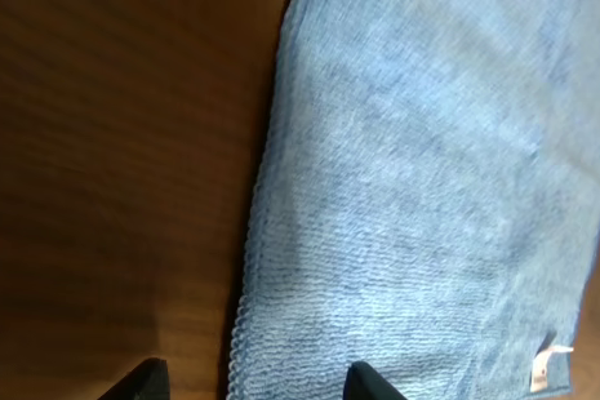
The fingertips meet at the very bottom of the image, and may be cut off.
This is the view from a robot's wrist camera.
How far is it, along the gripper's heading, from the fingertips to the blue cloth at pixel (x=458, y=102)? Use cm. 9.4 cm
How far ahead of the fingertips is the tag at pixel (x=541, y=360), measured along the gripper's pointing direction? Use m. 0.144 m
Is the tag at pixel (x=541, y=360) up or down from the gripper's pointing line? down
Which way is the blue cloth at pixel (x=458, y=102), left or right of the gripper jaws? right
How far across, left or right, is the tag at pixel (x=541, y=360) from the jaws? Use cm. 19.5 cm to the right
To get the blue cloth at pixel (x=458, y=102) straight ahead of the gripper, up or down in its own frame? up
